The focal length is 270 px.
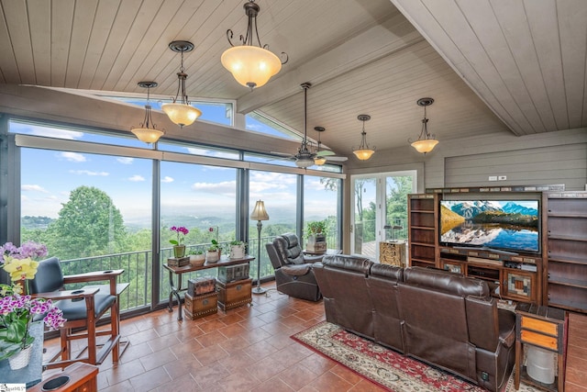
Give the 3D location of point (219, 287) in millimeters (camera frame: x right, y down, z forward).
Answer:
(-1128, 1401, 4184)

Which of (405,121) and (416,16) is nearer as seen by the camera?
(416,16)

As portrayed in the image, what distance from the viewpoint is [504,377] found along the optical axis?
95.3 inches

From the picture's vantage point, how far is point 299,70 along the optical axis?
11.9ft

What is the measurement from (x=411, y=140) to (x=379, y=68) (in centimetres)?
235

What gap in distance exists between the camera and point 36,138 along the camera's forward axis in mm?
3193

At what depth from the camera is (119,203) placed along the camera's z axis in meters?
3.85

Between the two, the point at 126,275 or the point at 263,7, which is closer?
the point at 263,7

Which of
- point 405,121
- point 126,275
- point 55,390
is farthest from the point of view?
point 405,121

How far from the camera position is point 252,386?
7.89 feet

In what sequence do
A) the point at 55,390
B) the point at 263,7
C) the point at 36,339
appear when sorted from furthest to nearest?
the point at 263,7 > the point at 36,339 > the point at 55,390

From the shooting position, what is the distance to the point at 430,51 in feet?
10.3

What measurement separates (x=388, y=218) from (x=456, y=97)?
3114mm

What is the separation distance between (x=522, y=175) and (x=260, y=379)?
203 inches

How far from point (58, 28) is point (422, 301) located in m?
3.65

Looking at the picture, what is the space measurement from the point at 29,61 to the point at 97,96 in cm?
113

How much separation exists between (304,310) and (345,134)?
3684mm

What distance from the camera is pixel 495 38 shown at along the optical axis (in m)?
1.94

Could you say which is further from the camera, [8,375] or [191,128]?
[191,128]

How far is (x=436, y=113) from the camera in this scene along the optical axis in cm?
459

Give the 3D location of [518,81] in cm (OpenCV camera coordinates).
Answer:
(214, -109, 260)

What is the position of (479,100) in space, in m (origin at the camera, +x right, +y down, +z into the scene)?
(2.77, -1.42, 4.09)

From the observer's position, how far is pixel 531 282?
423 centimetres
